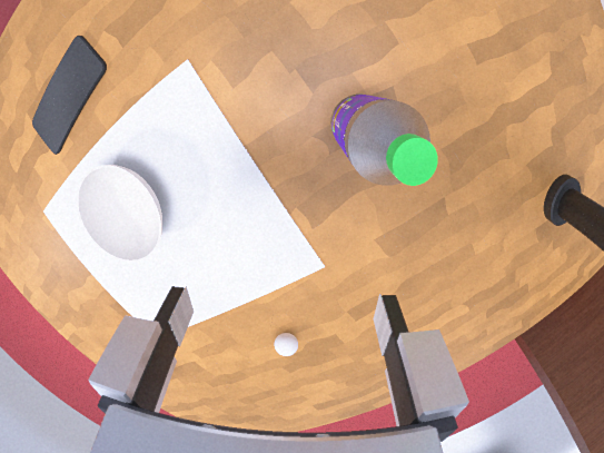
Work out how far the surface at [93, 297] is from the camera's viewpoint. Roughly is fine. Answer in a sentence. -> It's roughly 427 mm from the lens.
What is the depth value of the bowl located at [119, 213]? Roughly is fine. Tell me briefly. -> Looks like 337 mm.
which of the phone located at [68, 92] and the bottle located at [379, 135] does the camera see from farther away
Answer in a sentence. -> The phone is the more distant one.
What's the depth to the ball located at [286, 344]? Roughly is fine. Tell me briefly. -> About 425 mm from the camera.
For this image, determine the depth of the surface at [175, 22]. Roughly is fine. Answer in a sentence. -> That's 233 mm.
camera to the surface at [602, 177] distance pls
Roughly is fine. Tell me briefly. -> 324 mm, roughly.
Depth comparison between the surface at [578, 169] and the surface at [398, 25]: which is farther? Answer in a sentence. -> My answer is the surface at [578, 169].
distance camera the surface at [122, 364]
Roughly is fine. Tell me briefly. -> Approximately 84 mm.
